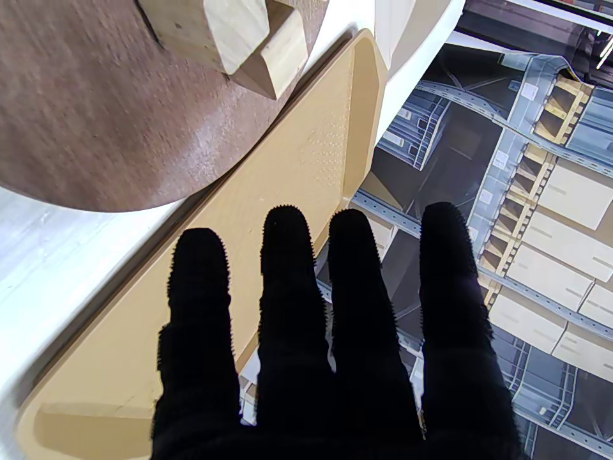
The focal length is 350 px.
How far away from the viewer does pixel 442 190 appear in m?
0.616

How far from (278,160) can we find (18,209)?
0.174 m

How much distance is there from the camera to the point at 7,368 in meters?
0.147

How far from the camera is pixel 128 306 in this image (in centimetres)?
19.4

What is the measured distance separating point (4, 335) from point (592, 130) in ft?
2.468

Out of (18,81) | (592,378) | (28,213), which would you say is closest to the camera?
(18,81)

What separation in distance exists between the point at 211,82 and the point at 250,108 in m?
0.037

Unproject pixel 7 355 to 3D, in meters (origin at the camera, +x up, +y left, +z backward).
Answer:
(-0.051, 0.122, -0.144)

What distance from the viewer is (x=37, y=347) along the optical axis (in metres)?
0.155

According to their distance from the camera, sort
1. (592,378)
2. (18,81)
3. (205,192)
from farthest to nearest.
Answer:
(592,378) → (205,192) → (18,81)

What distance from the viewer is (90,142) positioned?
4.63 inches

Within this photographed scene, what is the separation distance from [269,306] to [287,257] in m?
0.015

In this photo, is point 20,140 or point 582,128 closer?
point 20,140

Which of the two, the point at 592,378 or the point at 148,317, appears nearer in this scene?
the point at 148,317

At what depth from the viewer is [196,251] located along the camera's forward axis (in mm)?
103

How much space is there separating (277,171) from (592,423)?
2.007 feet

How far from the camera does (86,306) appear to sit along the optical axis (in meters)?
0.170

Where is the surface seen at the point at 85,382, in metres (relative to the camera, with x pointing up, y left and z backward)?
(-0.080, 0.117, -0.186)

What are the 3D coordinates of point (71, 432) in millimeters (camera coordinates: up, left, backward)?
(-104, 121, -181)

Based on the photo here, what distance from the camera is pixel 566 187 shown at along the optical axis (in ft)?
1.838

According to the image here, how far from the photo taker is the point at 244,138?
196 millimetres

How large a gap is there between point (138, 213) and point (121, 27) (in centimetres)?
8.7

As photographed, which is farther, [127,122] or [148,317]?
[148,317]
